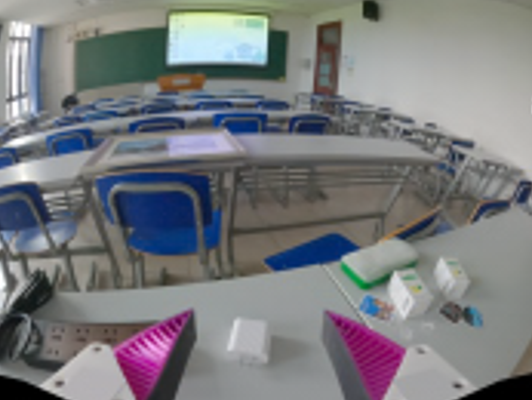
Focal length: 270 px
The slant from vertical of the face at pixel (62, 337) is 84°.
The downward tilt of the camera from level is 26°.
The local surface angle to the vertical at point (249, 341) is 79°.
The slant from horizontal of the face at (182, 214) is 83°.
